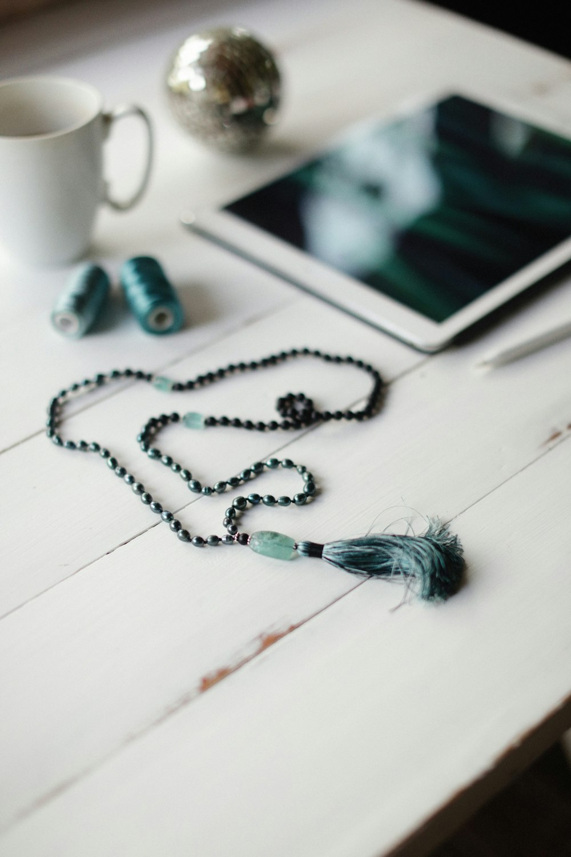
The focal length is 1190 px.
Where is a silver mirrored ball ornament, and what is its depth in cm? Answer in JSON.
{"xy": [224, 88], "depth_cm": 68.9}
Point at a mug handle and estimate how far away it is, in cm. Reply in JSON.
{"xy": [149, 153], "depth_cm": 67.9}
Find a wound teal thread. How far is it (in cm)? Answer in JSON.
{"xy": [151, 296], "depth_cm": 60.3}
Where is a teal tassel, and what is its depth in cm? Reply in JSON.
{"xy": [401, 559], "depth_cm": 50.1}
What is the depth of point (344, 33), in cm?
86.8
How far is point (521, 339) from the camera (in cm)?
59.8
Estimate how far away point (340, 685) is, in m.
0.469
